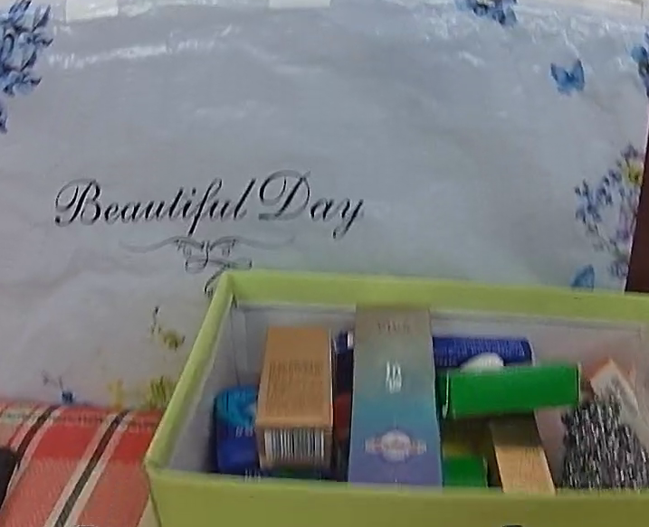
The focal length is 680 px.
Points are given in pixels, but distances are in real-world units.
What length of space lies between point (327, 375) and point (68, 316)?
0.184 meters

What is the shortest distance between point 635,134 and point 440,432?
19.1 centimetres

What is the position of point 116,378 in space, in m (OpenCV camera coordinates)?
(-0.131, 0.070, 0.405)

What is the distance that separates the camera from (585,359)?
36.0 centimetres

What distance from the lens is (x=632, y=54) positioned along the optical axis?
31.5 cm

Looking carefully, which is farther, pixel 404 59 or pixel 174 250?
pixel 174 250

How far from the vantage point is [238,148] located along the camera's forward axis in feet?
1.134

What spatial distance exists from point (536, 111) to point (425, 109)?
57mm

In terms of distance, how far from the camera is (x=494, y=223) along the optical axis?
354 millimetres

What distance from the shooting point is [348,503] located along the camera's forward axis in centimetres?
22.3

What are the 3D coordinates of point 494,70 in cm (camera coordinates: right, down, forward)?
(8.5, -9.9, 32.4)

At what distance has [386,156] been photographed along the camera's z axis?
344 millimetres

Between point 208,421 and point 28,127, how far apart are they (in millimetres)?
190

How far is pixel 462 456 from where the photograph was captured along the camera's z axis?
0.286 meters

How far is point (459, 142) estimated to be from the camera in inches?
13.35

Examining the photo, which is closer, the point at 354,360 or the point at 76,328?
the point at 354,360

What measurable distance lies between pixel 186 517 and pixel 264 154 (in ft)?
0.622

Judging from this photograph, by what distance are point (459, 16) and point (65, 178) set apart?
0.225 metres

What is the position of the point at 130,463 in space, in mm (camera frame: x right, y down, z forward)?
(-108, 109, 350)

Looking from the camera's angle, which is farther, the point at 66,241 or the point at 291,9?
the point at 66,241

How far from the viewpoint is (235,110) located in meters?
0.338
